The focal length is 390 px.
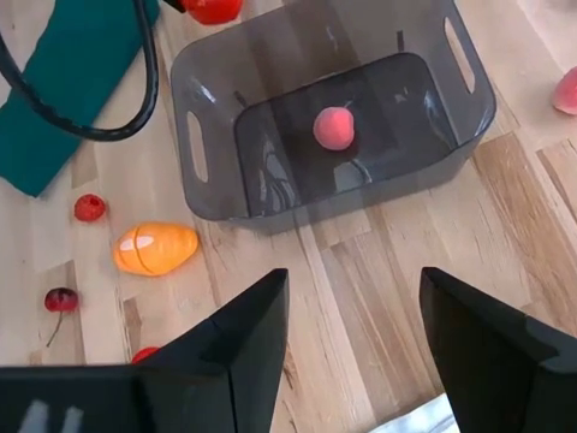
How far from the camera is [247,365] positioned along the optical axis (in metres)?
0.068

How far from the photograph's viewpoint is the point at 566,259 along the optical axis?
0.808ft

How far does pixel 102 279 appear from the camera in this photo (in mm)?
359

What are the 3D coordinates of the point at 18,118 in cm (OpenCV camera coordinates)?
(-28.4, -10.4, 43.7)

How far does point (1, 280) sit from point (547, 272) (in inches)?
18.59

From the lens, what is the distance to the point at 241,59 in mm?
309

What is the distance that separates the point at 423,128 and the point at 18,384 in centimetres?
30.8

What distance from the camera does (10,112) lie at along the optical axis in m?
0.444

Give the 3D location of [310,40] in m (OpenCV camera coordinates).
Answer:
(0.018, -0.137, 0.302)

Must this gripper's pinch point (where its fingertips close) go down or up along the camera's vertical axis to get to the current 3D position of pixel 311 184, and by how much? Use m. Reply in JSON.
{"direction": "up", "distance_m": 0.045}

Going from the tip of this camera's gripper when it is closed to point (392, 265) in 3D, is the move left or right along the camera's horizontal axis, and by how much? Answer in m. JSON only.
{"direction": "right", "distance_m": 0.057}

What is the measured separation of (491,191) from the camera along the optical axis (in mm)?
274

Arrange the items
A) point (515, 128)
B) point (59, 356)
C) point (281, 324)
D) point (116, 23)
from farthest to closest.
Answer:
1. point (116, 23)
2. point (59, 356)
3. point (515, 128)
4. point (281, 324)

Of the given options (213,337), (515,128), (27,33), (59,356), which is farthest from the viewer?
(27,33)

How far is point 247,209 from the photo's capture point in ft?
1.078

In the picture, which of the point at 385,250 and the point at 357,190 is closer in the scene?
the point at 357,190

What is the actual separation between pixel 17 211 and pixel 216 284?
0.785ft

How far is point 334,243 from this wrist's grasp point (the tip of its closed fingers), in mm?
195

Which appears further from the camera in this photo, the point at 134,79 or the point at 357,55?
the point at 134,79

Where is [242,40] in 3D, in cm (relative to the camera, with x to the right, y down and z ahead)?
(-3.4, -13.1, 29.3)

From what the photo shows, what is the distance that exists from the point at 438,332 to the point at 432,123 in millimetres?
248

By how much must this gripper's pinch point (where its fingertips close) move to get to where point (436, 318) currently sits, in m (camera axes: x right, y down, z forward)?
(0.015, 0.005, -0.019)

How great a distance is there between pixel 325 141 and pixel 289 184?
1.89 inches

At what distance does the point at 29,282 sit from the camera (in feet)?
1.257

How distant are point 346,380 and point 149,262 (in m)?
0.176

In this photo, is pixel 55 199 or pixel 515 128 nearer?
pixel 515 128

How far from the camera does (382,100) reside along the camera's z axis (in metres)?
0.320
